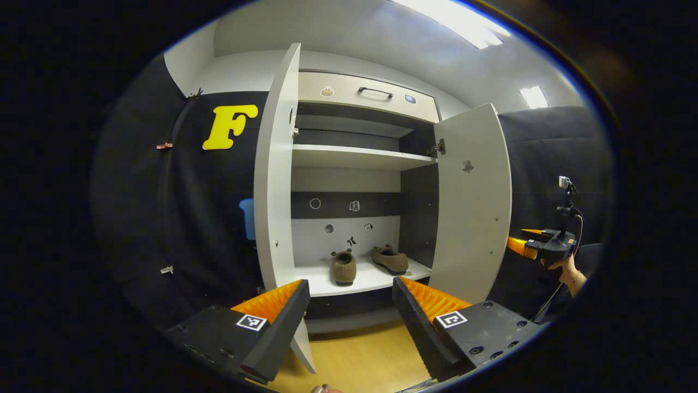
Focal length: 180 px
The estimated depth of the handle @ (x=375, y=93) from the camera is 49cm.
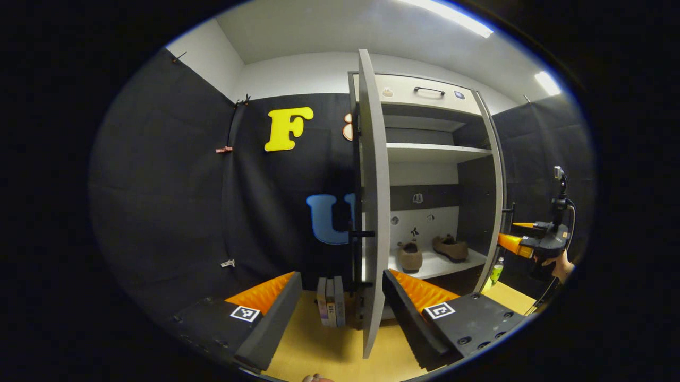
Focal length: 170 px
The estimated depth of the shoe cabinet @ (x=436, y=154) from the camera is 51cm.
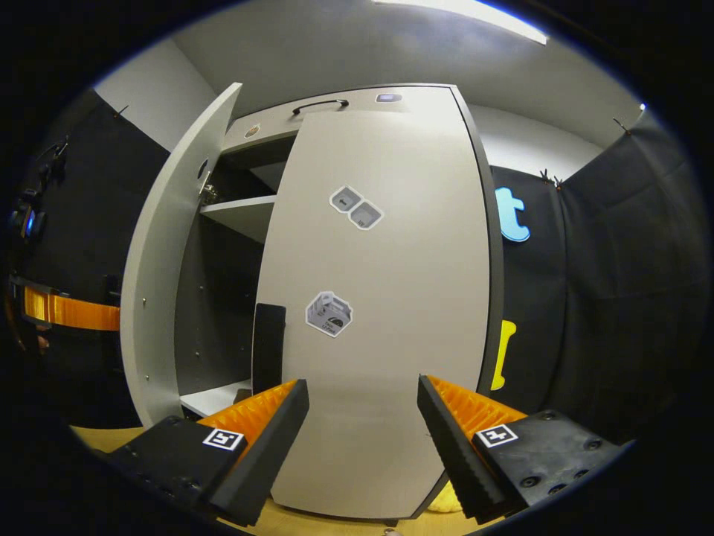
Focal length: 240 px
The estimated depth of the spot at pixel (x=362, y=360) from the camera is 21cm.
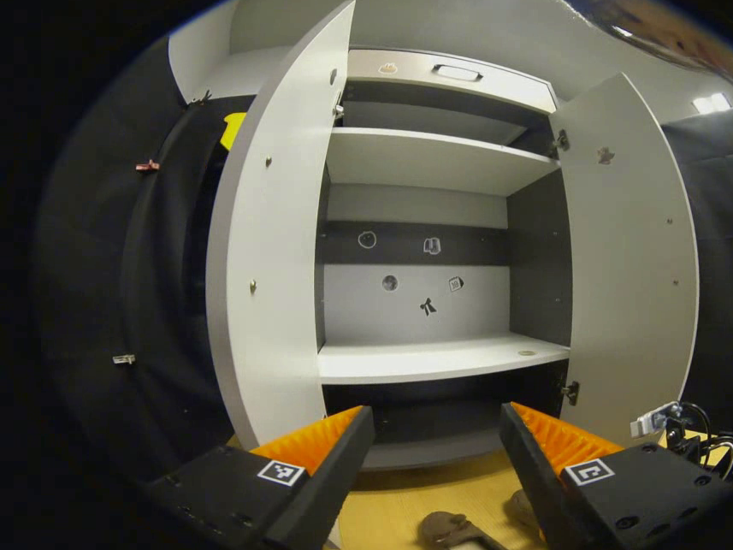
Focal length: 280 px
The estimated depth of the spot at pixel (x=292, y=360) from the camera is 26cm.
